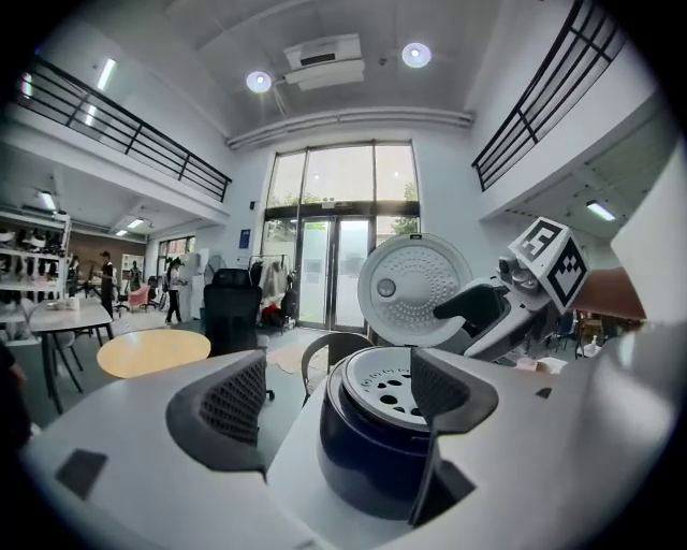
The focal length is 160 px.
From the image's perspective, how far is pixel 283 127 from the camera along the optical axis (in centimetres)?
364.9

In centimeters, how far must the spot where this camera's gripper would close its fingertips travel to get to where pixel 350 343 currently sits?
139.7

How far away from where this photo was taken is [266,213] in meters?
4.301

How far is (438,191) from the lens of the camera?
328.6cm

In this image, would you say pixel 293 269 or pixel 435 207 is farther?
pixel 293 269

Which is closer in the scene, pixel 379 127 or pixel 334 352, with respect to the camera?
pixel 334 352

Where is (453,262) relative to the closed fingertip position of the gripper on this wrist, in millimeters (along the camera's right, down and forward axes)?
(279, -74, 274)

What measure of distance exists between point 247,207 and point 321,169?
236.9 cm

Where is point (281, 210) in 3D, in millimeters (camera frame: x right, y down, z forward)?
(-1716, -1671, 4207)

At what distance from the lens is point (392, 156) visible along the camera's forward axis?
385.8 centimetres

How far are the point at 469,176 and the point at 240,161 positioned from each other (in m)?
6.741

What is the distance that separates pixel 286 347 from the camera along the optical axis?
2707mm

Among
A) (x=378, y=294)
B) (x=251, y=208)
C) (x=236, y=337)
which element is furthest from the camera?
(x=251, y=208)

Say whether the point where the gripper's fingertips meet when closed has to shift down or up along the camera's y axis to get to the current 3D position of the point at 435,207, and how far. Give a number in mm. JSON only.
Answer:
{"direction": "up", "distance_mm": 1469}

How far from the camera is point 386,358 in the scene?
1.033 ft

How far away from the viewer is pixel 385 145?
3914 millimetres

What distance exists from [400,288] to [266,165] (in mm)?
5436

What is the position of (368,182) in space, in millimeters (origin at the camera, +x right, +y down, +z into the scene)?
(634, -2285, 3905)

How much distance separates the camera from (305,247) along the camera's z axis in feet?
13.425

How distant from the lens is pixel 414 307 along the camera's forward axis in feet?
1.348

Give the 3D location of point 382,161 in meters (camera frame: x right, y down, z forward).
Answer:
(1.041, -2.944, 3.894)

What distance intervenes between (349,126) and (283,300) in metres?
4.887

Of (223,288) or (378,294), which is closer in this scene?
(378,294)

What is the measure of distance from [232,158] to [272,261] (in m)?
4.255

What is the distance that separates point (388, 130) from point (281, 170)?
3319 mm

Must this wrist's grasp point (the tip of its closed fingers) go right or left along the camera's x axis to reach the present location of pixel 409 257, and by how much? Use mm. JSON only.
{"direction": "right", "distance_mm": 170}

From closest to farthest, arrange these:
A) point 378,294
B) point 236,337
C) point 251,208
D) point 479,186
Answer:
point 378,294 < point 236,337 < point 479,186 < point 251,208
